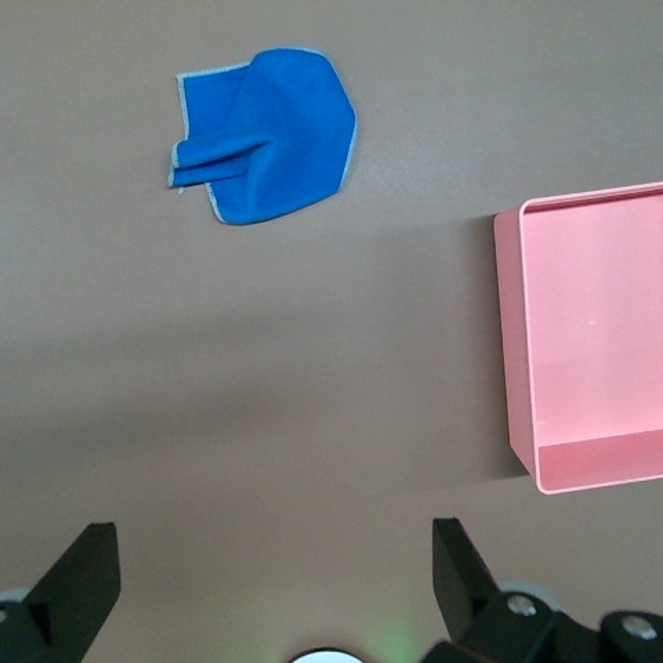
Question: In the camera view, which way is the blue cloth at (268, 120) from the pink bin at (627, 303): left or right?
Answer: Left.

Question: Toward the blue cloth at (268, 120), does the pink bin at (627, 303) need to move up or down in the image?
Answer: Up.

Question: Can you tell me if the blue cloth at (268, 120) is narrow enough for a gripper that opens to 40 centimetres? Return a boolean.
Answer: True

